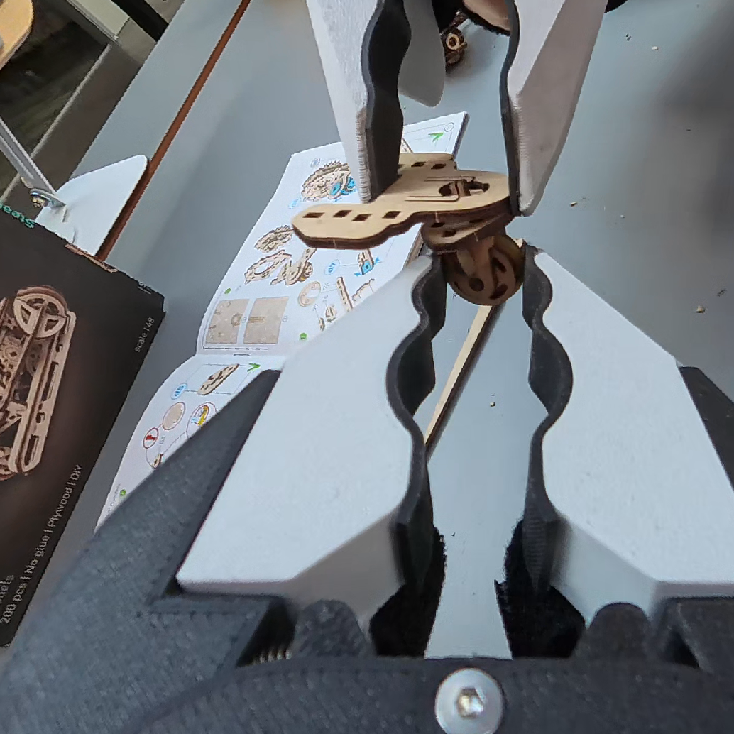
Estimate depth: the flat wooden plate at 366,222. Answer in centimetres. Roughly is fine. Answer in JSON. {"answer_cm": 13}
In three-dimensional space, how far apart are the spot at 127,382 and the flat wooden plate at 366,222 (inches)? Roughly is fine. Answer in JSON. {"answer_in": 12}
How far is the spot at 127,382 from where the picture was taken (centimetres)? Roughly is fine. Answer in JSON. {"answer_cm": 38}
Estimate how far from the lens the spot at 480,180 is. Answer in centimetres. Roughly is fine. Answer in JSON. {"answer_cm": 13}
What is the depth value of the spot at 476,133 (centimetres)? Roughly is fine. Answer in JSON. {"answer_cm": 29}
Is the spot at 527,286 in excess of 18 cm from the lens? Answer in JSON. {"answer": false}
